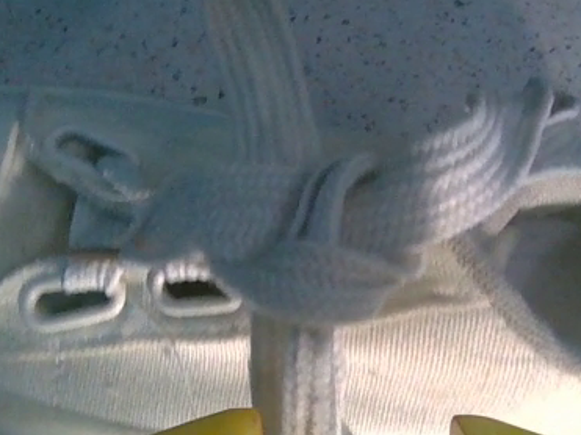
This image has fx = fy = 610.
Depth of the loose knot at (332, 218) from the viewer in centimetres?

10.2 centimetres.

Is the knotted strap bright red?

No, the knotted strap is a pale greyish colour.

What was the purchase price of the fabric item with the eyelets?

The photo cannot tell its price.

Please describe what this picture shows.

The picture shows a close view of a flat, pale woven lace tied in a knot over light fabric with stitched eyelets, resting on a speckled surface, with yellow gripper tips at the lower edge.

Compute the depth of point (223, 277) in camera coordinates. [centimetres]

10.6 centimetres.

